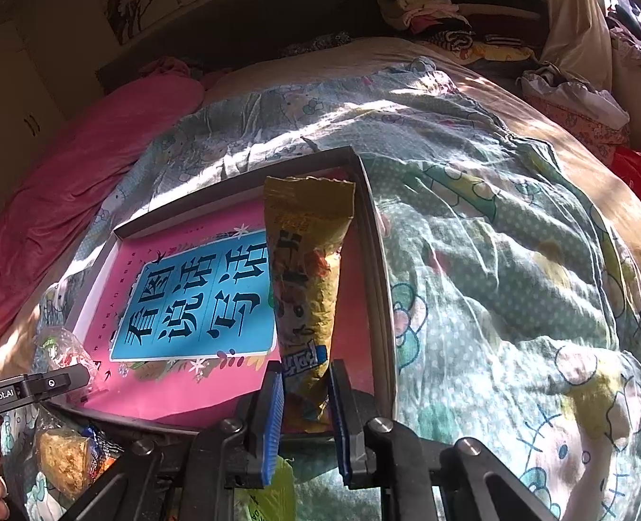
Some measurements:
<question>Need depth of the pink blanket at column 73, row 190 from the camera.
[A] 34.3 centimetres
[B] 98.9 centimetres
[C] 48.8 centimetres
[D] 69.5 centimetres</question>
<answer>C</answer>
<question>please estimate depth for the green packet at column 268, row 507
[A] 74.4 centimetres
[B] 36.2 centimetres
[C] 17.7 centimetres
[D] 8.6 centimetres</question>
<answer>D</answer>
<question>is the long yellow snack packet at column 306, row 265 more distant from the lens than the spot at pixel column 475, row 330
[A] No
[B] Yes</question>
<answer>A</answer>
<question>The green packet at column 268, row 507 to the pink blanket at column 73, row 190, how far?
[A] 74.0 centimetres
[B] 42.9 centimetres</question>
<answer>A</answer>
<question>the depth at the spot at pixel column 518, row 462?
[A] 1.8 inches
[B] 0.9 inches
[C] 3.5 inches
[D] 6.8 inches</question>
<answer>C</answer>
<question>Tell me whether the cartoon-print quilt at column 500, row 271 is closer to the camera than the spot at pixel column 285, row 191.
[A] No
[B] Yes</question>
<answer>A</answer>
